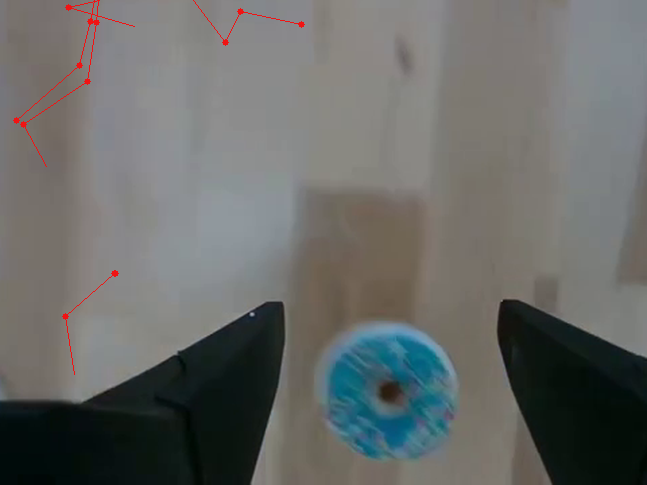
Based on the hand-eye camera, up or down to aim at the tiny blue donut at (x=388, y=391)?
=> down
